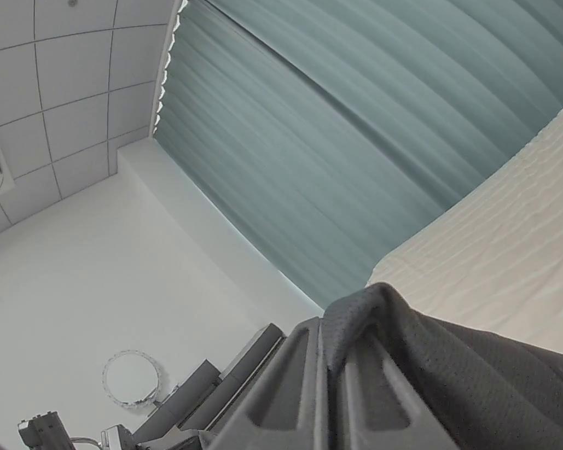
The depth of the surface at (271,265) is 290.9cm.
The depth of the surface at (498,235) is 71.0cm.
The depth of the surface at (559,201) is 51.5cm.
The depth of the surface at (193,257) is 287.4cm.
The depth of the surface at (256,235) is 287.0cm.
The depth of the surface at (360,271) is 232.0cm.
